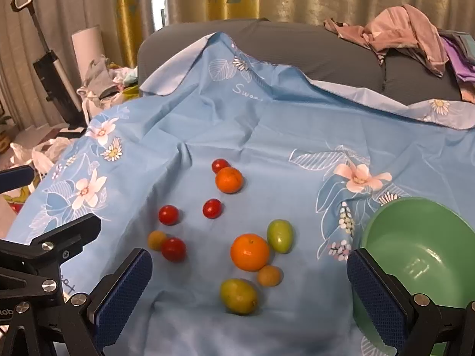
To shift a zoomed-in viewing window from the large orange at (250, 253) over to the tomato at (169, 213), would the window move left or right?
Left.
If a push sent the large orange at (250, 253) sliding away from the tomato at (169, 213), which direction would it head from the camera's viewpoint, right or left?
Right.
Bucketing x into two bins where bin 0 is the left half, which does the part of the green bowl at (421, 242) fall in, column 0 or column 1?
Column 1.
